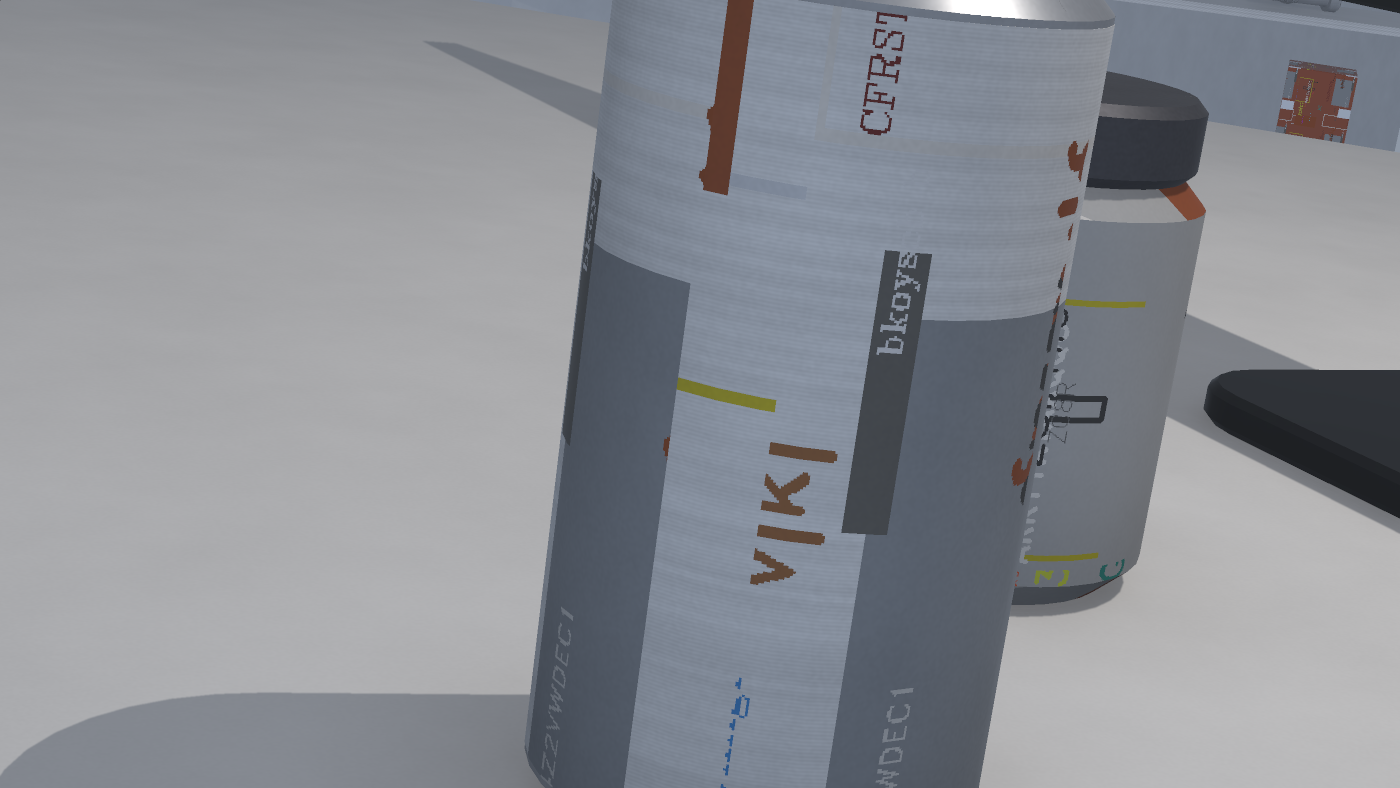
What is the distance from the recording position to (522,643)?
0.37 metres

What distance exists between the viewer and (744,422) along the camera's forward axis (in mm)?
280

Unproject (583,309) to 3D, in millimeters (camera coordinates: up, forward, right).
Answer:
(11, 299, -16)

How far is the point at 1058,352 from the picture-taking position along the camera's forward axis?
400 mm

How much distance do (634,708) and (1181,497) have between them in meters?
0.24

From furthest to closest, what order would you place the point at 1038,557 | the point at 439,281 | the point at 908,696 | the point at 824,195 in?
the point at 439,281
the point at 1038,557
the point at 908,696
the point at 824,195

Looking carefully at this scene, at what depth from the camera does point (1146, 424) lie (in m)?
0.42

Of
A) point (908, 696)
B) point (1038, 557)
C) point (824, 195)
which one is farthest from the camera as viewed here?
point (1038, 557)

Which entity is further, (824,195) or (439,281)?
(439,281)

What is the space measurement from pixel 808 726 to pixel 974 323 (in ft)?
0.18

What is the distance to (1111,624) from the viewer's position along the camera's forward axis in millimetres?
417

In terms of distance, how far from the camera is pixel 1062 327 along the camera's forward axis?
0.40 meters

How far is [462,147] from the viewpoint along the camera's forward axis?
32.03 inches

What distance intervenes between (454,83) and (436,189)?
0.24 m

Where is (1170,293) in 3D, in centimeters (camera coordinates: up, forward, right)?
(1.8, 41.0, 8.6)

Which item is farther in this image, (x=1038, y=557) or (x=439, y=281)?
(x=439, y=281)

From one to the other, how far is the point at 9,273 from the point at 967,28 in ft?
1.17

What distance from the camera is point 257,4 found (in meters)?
1.13

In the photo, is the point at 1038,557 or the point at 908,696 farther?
the point at 1038,557

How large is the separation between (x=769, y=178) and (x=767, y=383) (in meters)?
0.03

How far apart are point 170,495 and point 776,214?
18.5 centimetres

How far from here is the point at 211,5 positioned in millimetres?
1106

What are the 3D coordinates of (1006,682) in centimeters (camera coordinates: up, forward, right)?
(-4.9, 38.2, 5.2)
